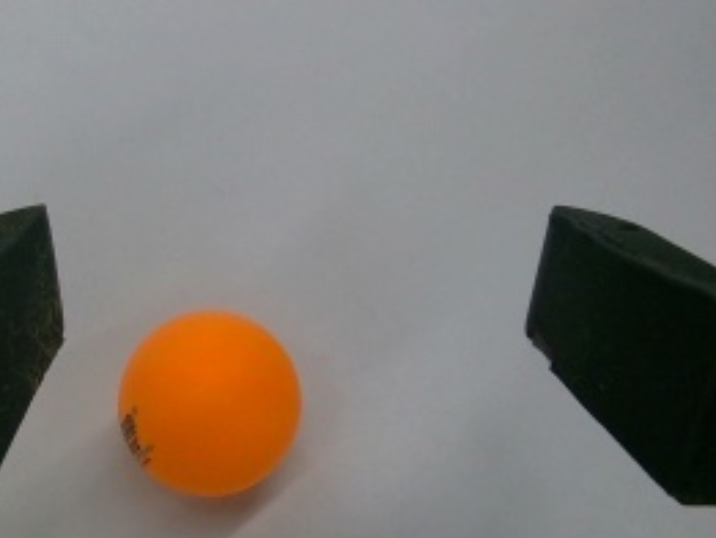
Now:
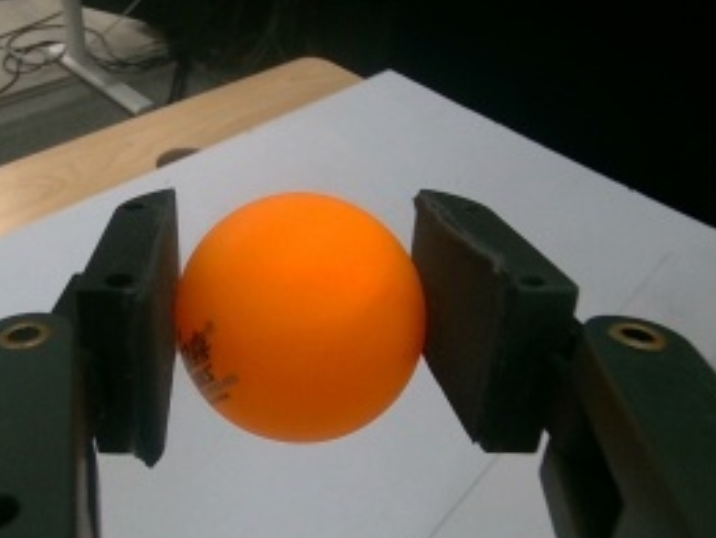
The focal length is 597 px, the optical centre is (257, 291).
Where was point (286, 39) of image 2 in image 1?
out of view
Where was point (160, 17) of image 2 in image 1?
out of view
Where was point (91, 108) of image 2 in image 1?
out of view
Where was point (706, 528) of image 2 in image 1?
on the gripper
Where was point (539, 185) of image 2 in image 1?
out of view
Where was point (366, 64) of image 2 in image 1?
out of view
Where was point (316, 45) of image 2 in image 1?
out of view
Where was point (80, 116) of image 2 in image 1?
out of view
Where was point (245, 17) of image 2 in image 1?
out of view
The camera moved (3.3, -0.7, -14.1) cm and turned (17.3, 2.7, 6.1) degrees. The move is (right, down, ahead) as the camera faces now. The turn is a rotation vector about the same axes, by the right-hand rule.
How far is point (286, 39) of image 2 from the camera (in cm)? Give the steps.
Match in image 1: out of view, so can't triangulate
Depth ≈ 152.9 cm
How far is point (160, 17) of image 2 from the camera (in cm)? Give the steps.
Match in image 1: out of view, so can't triangulate
Depth ≈ 187.7 cm
